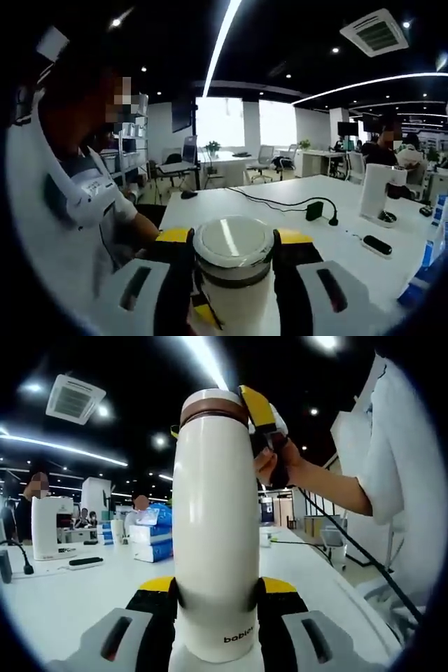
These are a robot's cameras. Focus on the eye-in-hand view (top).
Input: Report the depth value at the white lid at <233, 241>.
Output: 0.09 meters.
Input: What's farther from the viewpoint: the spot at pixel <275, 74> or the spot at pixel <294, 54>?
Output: The spot at pixel <275, 74>.
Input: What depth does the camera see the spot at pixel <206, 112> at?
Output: 4.84 meters.
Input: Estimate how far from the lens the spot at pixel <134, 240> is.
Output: 0.35 meters.
